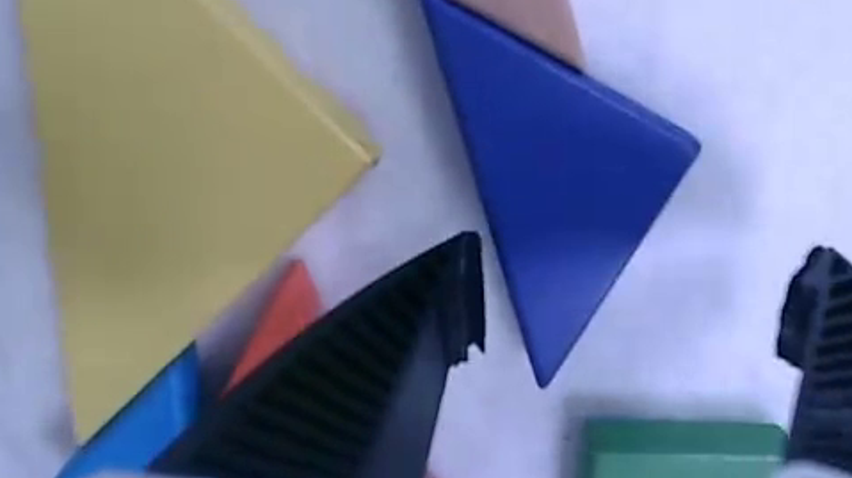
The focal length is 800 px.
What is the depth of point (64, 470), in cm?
12.9
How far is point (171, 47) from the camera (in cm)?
11.0
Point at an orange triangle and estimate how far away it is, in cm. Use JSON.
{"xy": [296, 302], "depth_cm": 12.3}
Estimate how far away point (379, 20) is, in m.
0.112
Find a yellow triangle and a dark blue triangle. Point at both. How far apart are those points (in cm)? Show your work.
Yellow triangle: pixel (192, 151), depth ≈ 11.4 cm
Dark blue triangle: pixel (577, 166), depth ≈ 11.6 cm
Offset across the image ≈ 5.5 cm
Depth offset = 11.6 − 11.4 = 0.2 cm
Distance = √(offset across the image² + depth offset²) = √(5.5² + 0.2²) = 5.5 cm
